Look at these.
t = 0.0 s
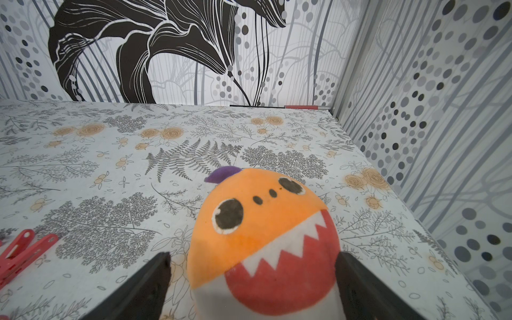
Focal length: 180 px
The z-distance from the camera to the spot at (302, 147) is 339 mm.
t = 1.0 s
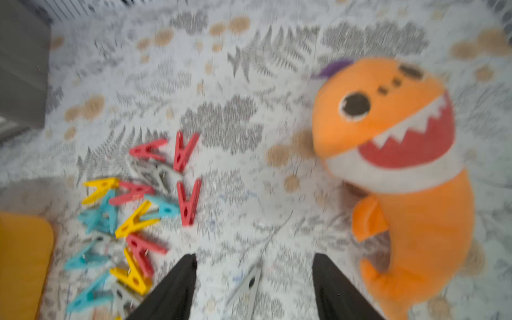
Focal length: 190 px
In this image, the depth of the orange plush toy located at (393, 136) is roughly 140 mm.
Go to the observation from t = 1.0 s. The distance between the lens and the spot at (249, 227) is 223 mm.
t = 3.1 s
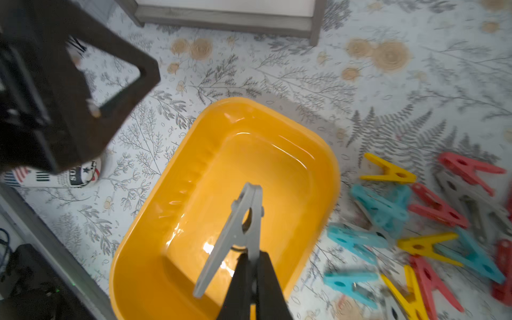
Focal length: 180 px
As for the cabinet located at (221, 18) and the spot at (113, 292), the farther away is the cabinet located at (221, 18).
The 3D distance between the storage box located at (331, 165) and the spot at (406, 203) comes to 108 mm.
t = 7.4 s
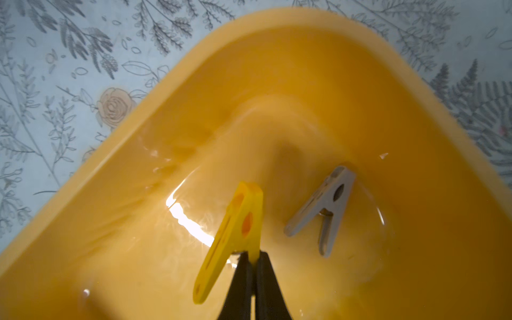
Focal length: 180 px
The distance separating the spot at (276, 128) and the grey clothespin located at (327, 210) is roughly 60 mm.
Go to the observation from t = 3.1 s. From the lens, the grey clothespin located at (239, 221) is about 93 mm away.
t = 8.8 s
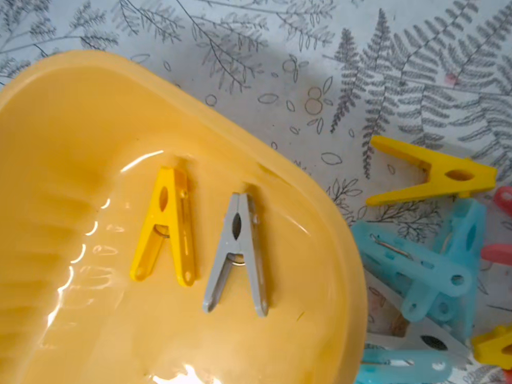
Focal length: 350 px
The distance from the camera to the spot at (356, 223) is 157 mm.
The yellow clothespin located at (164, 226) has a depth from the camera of 186 mm.
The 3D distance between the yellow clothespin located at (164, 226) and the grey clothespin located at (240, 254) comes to 43 mm.
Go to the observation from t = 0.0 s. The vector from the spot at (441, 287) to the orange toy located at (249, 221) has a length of 217 mm.
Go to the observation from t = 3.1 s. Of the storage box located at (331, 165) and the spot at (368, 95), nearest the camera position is the storage box located at (331, 165).
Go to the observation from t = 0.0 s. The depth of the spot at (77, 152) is 292 mm.
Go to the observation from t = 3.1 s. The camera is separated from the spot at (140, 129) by 293 mm.
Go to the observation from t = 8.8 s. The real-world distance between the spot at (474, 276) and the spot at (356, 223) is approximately 54 mm.
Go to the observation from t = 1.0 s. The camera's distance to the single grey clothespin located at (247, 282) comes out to 205 mm.
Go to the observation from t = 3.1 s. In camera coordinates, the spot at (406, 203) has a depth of 199 mm.
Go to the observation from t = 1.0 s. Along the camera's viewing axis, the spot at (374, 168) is 150 mm out.
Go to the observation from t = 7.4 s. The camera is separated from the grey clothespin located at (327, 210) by 117 mm.
